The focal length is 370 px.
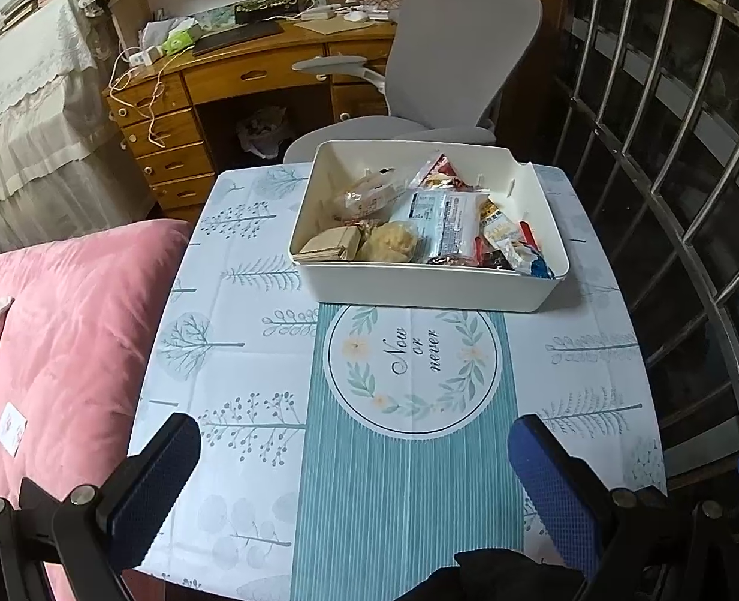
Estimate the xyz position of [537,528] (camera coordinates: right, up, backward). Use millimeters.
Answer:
(177, -231, -299)

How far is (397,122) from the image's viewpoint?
1.051m

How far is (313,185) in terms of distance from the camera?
1.573 feet

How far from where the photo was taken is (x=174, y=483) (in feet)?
0.284

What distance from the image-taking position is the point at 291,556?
0.970 feet

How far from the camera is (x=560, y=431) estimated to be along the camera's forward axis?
1.171 feet

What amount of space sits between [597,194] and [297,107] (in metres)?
1.374

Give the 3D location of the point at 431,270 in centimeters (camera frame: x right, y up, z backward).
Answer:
(6.4, 3.1, -38.1)

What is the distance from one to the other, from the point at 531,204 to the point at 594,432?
317 millimetres

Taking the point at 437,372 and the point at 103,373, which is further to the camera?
the point at 103,373

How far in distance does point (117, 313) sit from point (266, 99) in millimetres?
1318

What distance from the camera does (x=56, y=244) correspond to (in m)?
0.758

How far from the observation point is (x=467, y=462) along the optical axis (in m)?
0.347

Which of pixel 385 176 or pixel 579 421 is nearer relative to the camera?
pixel 579 421

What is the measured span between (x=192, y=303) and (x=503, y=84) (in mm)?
737

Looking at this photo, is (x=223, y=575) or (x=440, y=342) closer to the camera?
(x=223, y=575)

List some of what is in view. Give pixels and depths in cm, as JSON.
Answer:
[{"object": "tree-print cloth", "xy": [245, 339], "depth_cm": 43.8}, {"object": "pink quilted bed", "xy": [53, 339], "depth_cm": 58.8}, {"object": "grey office chair", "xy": [449, 45], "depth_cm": 74.5}, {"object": "white bin", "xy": [431, 285], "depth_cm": 40.7}]

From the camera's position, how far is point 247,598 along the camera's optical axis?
266 mm
